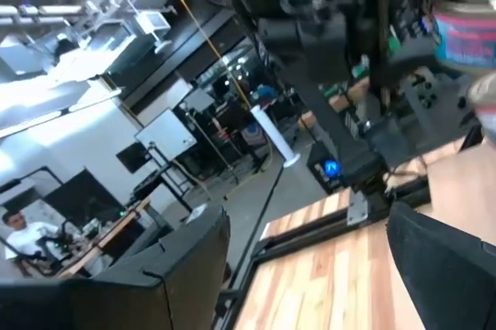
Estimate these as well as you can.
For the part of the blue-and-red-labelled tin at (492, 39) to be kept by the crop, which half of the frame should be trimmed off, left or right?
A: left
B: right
A
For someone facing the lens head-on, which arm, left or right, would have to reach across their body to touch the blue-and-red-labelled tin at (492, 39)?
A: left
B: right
B
